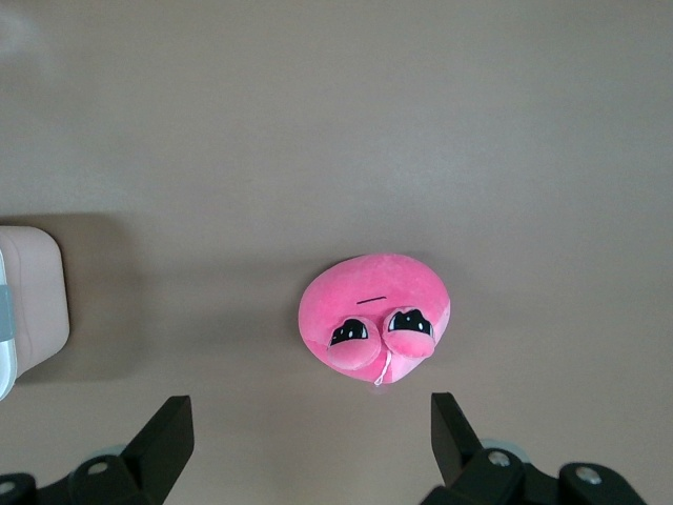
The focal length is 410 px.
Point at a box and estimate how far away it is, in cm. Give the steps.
Position in the image: (32, 296)
Edge pixels: (34, 227), (34, 366)
Span in pixels = 366 - 227 = 139 px
Actual span: about 19.2 cm
Distance from the camera = focal length * actual span / span in pixels = 410 * 19.2 / 139 = 56.6 cm
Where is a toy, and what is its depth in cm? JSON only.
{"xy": [373, 309], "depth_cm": 45.4}
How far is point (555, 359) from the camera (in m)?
0.587
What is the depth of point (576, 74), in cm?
54.2
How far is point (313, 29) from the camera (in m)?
0.553
